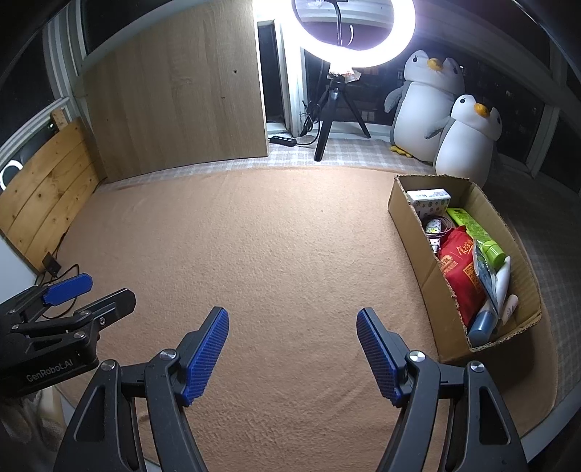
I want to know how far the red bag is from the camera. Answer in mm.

215mm

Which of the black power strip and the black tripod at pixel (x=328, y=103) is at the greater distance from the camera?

the black power strip

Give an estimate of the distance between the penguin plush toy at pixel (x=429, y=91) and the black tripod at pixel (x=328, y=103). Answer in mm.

225mm

